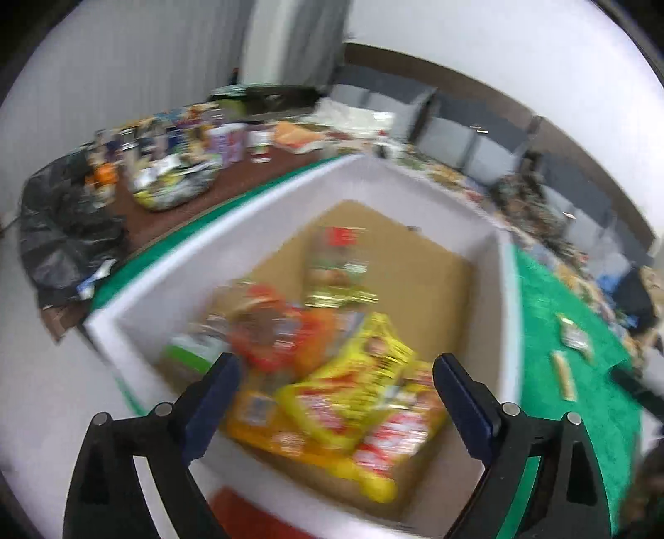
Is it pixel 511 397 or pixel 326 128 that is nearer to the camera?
pixel 511 397

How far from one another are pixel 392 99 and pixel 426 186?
1.10 m

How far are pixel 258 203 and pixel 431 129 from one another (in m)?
1.28

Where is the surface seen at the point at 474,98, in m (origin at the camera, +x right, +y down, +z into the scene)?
(0.781, -1.046, 0.989)

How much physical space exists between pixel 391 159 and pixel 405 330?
0.90m

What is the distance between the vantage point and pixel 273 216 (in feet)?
0.97

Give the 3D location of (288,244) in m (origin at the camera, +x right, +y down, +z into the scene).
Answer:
(-0.067, -0.058, 0.355)

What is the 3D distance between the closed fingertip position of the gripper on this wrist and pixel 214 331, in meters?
0.15

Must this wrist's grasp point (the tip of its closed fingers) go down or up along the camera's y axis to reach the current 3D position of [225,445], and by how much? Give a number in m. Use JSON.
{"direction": "down", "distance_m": 0.058}

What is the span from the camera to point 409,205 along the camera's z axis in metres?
0.45

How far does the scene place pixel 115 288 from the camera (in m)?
0.25

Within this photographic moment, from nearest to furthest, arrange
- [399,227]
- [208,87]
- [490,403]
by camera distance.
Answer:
[490,403], [399,227], [208,87]

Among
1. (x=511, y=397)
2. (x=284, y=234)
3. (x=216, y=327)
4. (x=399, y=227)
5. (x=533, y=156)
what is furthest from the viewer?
(x=533, y=156)

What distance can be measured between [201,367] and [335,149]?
100.4cm

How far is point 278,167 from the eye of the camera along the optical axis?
2.361ft

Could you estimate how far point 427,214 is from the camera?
440 millimetres

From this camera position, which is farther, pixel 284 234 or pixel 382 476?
pixel 284 234

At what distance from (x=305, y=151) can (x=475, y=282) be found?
757mm

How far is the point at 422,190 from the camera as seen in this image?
423mm

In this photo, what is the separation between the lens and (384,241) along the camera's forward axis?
415 mm

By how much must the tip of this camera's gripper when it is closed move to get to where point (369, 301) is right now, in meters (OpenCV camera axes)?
(0.041, -0.015, 0.182)

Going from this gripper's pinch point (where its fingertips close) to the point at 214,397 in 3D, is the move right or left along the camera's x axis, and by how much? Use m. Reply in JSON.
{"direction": "left", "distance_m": 0.043}

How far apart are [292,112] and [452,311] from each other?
1.44m

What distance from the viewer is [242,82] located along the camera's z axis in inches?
49.21

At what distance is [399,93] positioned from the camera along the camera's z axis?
1092mm

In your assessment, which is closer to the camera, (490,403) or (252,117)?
(490,403)

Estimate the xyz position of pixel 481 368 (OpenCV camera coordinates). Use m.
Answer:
(0.146, 0.084, 0.218)
